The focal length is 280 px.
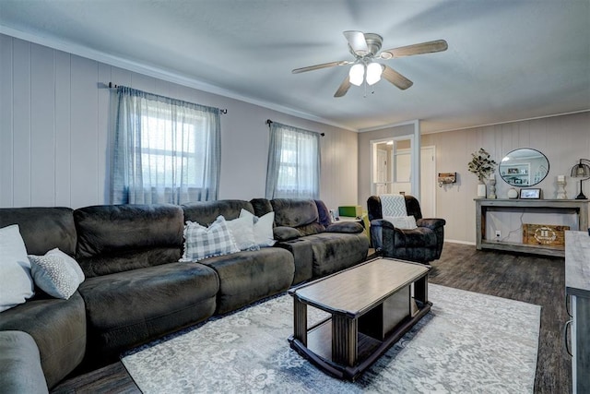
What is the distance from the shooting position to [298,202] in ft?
13.6

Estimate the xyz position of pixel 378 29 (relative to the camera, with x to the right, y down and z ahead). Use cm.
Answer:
(66, -133, 225)

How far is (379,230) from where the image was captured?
4031 millimetres

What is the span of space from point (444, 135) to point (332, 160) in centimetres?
260

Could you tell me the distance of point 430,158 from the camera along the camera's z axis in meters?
6.17

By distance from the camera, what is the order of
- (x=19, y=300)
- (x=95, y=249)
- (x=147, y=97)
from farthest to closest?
(x=147, y=97)
(x=95, y=249)
(x=19, y=300)

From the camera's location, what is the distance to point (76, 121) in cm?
259

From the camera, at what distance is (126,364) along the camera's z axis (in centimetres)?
178

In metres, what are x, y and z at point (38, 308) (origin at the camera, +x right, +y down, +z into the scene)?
(-1.36, 0.59, 1.50)

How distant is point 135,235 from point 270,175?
2.11 metres

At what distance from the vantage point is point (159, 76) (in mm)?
3082

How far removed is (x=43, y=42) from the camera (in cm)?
239

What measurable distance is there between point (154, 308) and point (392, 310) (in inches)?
66.5

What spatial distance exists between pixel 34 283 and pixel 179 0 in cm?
201

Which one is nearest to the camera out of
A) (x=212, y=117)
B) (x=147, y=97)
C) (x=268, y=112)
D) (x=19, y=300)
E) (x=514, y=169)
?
(x=19, y=300)

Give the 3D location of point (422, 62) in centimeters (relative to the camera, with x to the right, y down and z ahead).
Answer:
(128, -135, 283)

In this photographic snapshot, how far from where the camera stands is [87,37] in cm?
239

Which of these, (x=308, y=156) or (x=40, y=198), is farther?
(x=308, y=156)

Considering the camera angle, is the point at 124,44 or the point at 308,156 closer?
the point at 124,44

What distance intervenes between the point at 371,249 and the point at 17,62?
15.7 feet

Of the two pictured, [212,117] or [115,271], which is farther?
[212,117]

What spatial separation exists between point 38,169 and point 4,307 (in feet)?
4.55

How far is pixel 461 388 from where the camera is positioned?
154 cm
